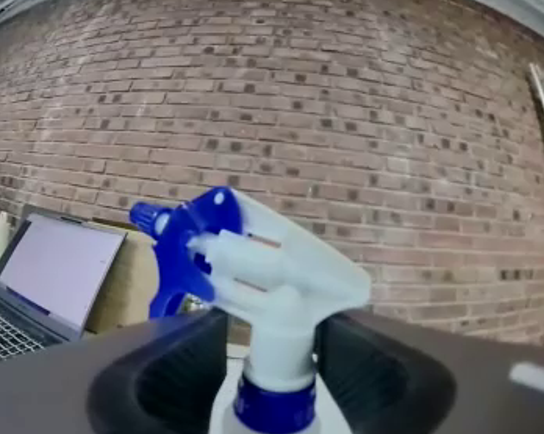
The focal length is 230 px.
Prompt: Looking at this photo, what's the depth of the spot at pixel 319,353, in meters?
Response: The spot at pixel 319,353 sits about 0.088 m away.

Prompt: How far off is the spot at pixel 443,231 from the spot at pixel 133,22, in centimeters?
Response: Just about 156.5 cm.

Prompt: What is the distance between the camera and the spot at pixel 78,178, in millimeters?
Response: The spot at pixel 78,178 sits about 725 mm away.

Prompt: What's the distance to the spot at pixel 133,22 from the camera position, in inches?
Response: I'd say 31.5 in.

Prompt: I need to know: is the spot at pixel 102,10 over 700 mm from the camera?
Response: Yes

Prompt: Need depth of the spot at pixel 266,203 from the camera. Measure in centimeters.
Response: Looks like 70.0 cm.

